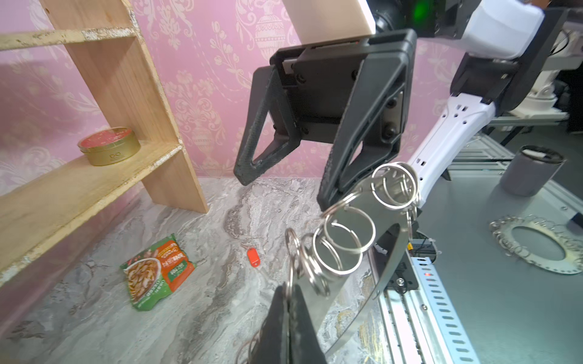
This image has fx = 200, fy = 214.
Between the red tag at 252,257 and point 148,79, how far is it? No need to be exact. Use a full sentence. Taking depth into account, point 148,79 and the red tag at 252,257 are 41cm apart.
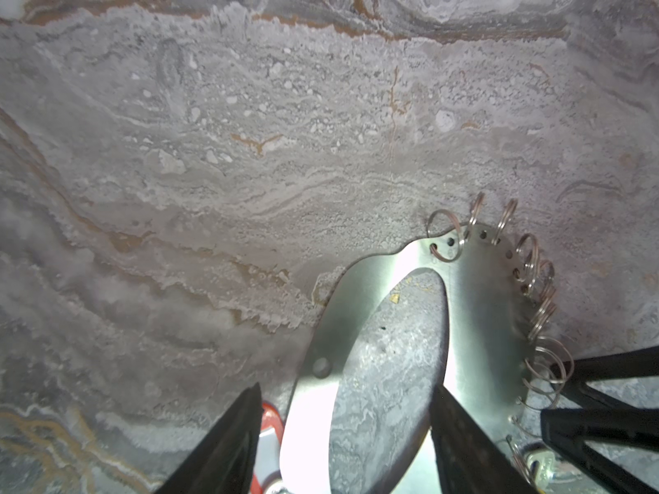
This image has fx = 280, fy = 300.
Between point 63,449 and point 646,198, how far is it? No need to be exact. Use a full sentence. Taking depth into account, point 646,198 and point 63,449 are 32cm apart.
